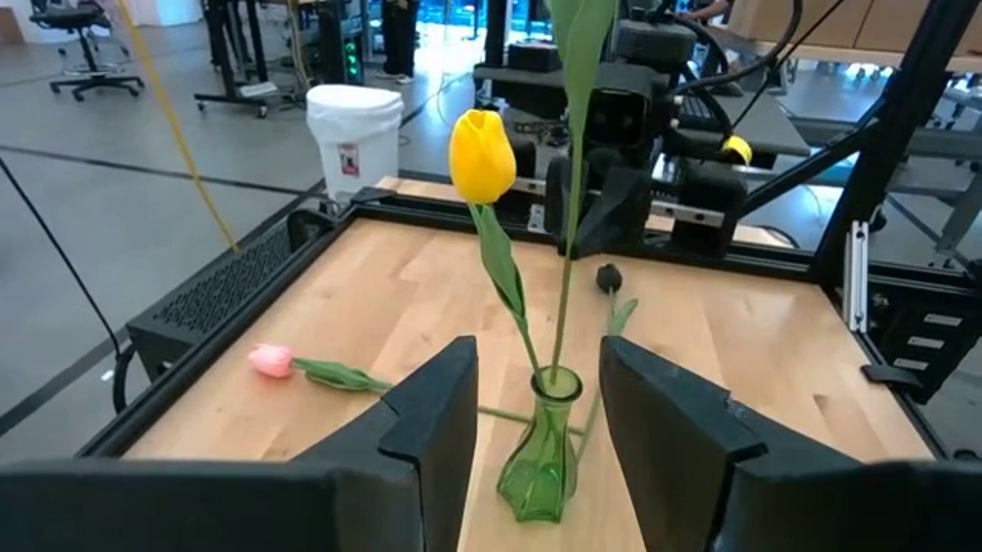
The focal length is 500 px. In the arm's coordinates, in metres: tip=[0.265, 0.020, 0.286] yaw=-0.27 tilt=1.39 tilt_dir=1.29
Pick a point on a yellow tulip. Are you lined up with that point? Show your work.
Yellow tulip: at (482, 154)
Where the gripper would land if lowered vertically: below the picture
Offset right in the picture: about -0.017 m
Offset up in the picture: about 0.141 m
Picture right, in the arm's axes = (cos(yaw), sin(yaw)) = (cos(-0.27), sin(-0.27)) = (0.964, -0.267)
Picture up, in the arm's axes = (-sin(yaw), cos(yaw)) = (0.267, 0.964)
Move = offset right * picture right + offset up * picture up = -0.017 * (0.964, -0.267) + 0.141 * (0.267, 0.964) = (0.021, 0.140) m
Goal = tip + move = (0.265, 0.020) + (0.021, 0.140) = (0.286, 0.160) m
Distance to move = sqrt(0.021^2 + 0.140^2) = 0.142 m
Lined up (within 0.02 m)? 0.142 >= 0.02, so no
